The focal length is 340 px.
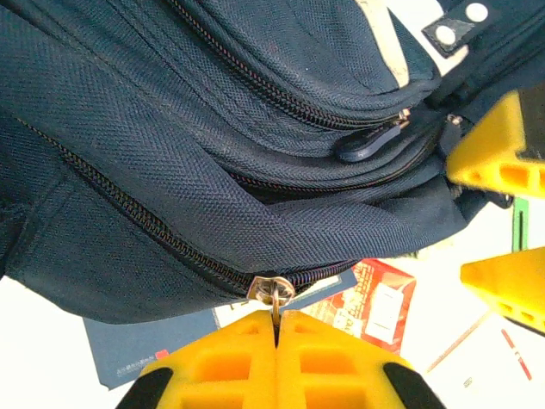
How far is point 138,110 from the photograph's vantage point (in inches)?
3.00

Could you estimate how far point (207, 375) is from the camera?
6.8cm

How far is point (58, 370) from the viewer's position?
210 mm

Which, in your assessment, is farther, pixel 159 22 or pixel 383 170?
pixel 383 170

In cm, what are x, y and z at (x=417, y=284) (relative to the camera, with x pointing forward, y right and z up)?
(30.3, 13.0, -7.2)

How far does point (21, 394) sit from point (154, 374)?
0.688 feet

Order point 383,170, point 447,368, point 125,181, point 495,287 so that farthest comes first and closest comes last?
1. point 447,368
2. point 495,287
3. point 383,170
4. point 125,181

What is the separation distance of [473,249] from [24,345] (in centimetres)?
36.8

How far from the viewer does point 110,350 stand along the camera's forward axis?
211mm

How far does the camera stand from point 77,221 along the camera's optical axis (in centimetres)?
9.6

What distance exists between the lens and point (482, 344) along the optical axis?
312mm

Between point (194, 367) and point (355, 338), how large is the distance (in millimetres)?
35

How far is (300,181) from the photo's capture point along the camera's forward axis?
0.103 meters

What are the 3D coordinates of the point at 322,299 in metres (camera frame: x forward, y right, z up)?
(0.263, 0.039, -0.073)

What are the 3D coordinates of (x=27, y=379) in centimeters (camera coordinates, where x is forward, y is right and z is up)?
(20.5, -14.9, -10.7)

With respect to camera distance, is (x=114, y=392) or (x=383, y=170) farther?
(x=114, y=392)

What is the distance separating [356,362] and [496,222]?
1.096ft

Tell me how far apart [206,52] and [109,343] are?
0.197 meters

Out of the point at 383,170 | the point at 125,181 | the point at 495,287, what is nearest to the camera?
the point at 125,181

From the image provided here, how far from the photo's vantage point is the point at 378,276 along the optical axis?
28.8cm

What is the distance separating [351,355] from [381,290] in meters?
0.238

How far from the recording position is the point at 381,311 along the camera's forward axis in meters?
0.284
